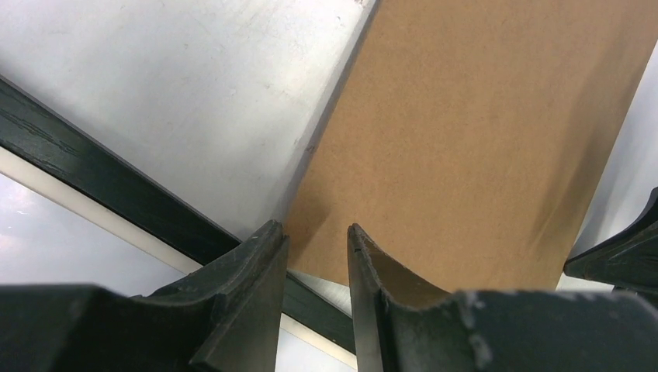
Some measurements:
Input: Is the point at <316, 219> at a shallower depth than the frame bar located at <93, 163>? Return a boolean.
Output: False
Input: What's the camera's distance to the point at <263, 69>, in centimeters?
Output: 14.5 centimeters.
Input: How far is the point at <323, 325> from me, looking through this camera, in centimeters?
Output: 17.2 centimeters.
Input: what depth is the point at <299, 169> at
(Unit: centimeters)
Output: 16.3 centimeters.
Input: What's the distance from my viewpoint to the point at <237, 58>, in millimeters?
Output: 139 millimeters.
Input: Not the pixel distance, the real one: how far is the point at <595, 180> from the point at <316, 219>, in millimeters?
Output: 317 millimeters.
